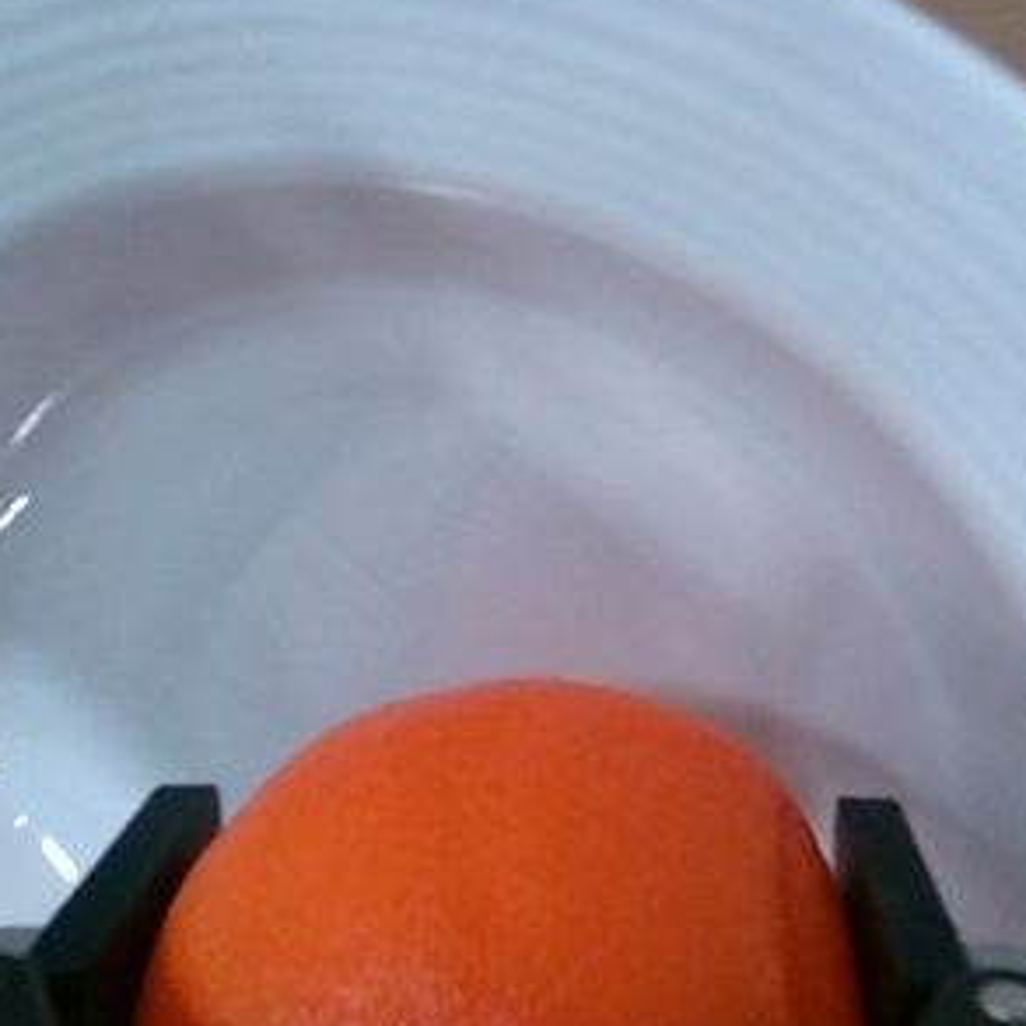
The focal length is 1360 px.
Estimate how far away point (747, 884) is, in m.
0.14
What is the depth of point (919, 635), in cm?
15.3
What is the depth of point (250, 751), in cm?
17.8
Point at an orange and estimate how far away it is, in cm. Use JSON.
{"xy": [513, 947], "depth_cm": 12.6}
